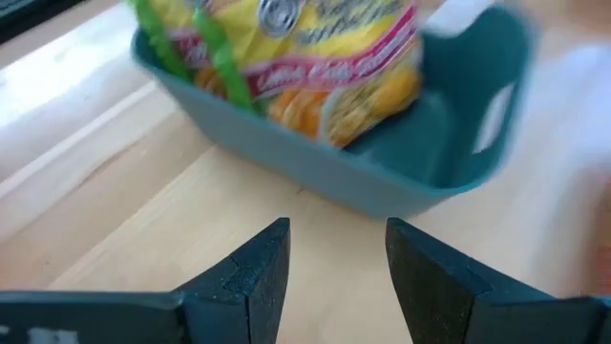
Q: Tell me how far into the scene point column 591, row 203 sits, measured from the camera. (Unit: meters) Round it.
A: 0.22 m
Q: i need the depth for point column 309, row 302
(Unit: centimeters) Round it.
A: 19 cm
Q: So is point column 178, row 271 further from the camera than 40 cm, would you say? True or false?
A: False
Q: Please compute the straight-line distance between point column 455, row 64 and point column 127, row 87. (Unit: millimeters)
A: 276 mm
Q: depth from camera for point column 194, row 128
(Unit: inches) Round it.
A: 10 in
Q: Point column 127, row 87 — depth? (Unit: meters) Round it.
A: 0.27 m
